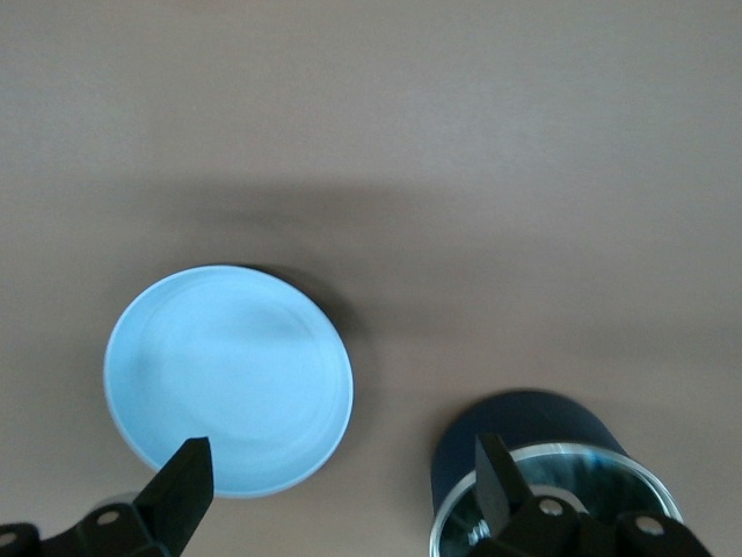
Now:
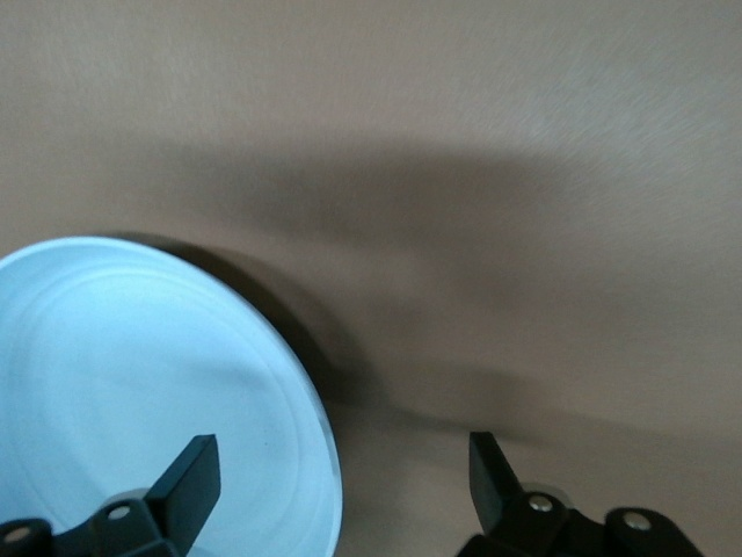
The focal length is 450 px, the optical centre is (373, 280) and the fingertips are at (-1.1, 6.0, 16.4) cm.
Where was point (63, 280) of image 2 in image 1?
[170, 298]
